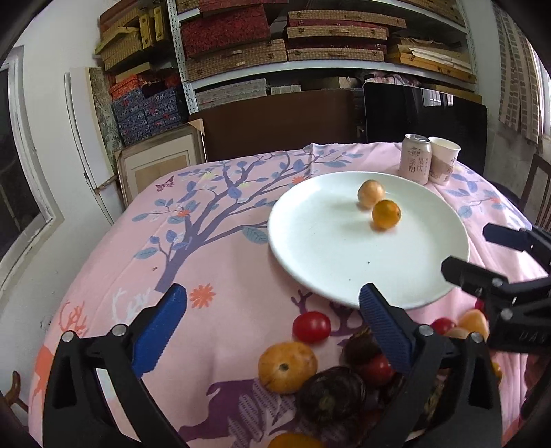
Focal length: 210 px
Prompt: Could you estimate how far pixel [262, 112] is from the camera? Answer in centimetres.
Response: 98.7

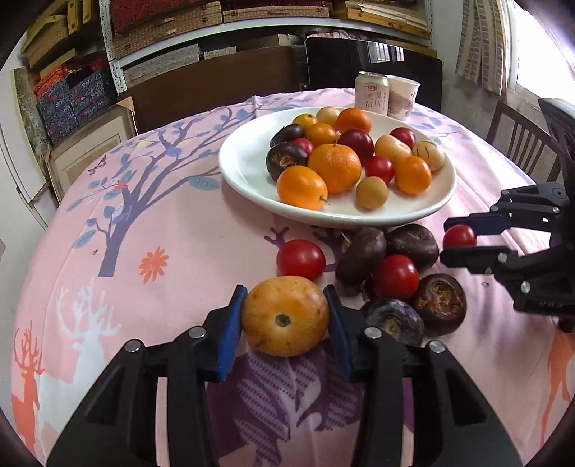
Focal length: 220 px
Prompt: Could you estimate how far pixel [273, 63] is from the camera? Answer in centimetres.
Response: 82.3

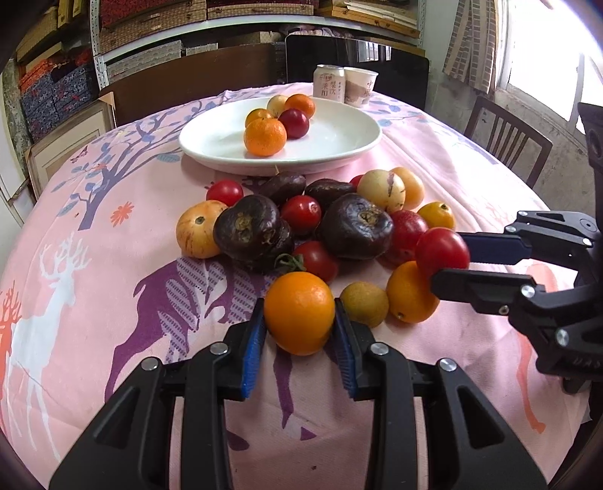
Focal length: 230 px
Prompt: Could you estimate how far pixel [400, 349] is from the camera? Answer in centimetres.
Response: 12.0

